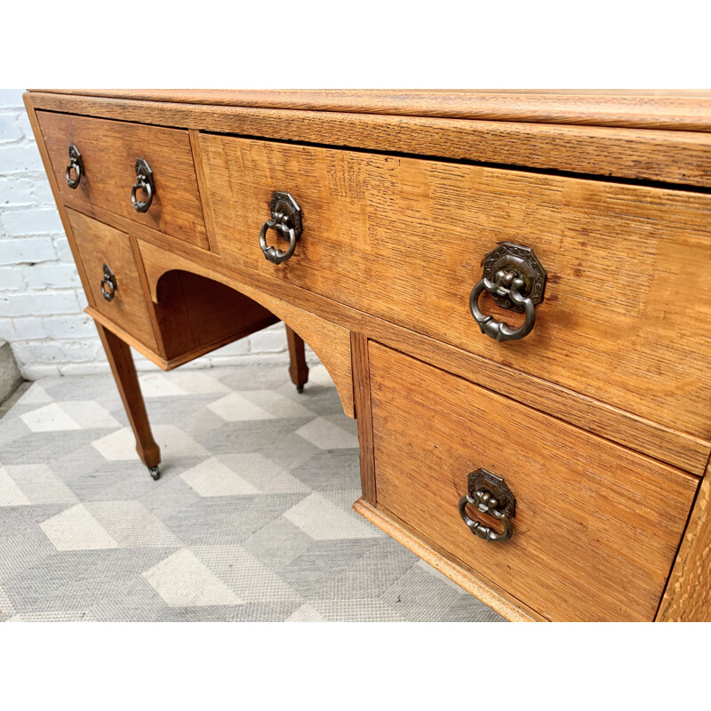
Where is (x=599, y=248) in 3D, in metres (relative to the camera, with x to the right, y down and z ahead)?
(0.15, -0.06, 0.33)

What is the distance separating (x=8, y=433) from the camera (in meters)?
1.49

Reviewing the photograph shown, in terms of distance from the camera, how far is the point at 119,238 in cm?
86

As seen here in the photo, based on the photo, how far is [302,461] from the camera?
1.36 metres

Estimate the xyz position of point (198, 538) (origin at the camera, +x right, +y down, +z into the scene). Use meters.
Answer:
(-0.33, 0.39, 1.14)

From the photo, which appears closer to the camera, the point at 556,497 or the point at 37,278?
the point at 556,497

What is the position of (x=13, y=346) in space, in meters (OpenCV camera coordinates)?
(-1.06, -0.03, 1.69)

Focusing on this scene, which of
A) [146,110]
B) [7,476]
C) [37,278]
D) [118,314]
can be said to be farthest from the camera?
[37,278]

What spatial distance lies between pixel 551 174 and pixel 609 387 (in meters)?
0.14

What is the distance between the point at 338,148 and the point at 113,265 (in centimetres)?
62

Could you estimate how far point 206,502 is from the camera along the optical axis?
124 cm

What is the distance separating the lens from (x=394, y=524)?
0.59 metres

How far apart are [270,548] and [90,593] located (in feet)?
1.13

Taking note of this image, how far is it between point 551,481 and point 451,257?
0.62ft

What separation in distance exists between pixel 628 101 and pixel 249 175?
35 cm

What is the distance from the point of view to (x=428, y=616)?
0.97 metres

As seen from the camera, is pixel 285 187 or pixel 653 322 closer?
pixel 653 322

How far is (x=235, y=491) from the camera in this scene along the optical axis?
126 cm

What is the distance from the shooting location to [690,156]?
0.27 m

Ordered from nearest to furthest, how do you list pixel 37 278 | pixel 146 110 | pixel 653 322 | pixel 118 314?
pixel 653 322 → pixel 146 110 → pixel 118 314 → pixel 37 278

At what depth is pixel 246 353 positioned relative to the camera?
1.77 meters

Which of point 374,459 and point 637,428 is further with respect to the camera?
point 374,459

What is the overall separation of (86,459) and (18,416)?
0.35 m
